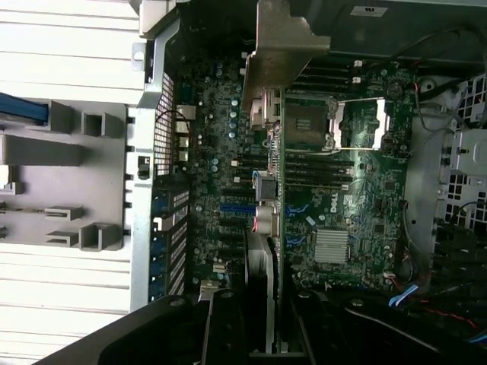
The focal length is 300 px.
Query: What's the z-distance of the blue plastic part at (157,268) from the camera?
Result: About 292 mm
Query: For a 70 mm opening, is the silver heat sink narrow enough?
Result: Yes
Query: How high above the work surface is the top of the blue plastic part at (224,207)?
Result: About 19 mm
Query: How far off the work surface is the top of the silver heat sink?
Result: About 19 mm
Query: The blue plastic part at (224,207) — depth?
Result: About 403 mm
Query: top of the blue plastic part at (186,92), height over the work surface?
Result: About 29 mm
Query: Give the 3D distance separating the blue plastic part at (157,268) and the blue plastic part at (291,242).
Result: About 185 mm
